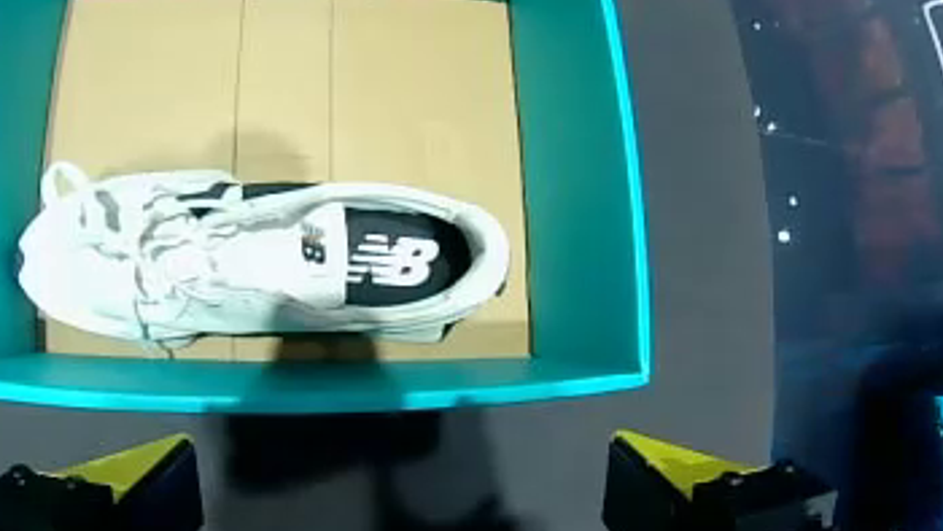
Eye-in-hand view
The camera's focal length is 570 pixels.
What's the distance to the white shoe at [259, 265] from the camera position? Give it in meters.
0.280
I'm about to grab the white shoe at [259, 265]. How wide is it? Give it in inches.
3.0
